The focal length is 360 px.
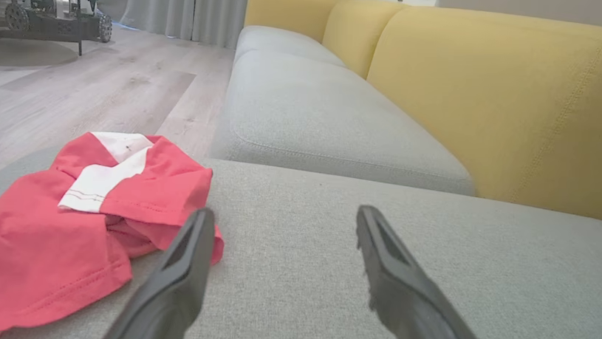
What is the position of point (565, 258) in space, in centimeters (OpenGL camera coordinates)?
(32.0, -10.8, -43.9)

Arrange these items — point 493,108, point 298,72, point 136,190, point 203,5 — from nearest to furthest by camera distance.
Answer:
1. point 136,190
2. point 493,108
3. point 298,72
4. point 203,5

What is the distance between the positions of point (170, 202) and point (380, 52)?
151.2 centimetres

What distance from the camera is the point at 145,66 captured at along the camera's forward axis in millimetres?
2309

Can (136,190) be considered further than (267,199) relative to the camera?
No

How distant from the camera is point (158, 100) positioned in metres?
1.79

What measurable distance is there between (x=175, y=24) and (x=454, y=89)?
324.2 cm

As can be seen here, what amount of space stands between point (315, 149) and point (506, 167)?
0.41 m

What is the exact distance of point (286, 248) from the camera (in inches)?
13.15

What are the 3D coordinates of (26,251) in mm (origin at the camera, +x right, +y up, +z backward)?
(-183, -55, -227)

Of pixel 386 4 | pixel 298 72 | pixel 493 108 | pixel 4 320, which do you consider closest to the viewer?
pixel 4 320

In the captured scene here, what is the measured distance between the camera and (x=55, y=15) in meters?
2.42

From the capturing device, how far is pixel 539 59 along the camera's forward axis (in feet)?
2.48

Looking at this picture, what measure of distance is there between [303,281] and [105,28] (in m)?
3.01

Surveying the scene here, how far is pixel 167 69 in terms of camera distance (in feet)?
7.75

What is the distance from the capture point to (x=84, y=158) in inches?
14.28

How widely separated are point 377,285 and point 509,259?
390 millimetres

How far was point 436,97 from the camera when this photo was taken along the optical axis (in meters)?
1.09

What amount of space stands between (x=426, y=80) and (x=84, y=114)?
4.275 ft

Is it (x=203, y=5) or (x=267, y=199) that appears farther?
(x=203, y=5)

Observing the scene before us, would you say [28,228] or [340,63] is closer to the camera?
[28,228]

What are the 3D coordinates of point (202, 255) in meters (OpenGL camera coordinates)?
(-0.024, -0.021, -0.087)

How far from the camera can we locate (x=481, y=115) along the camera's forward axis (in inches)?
34.50
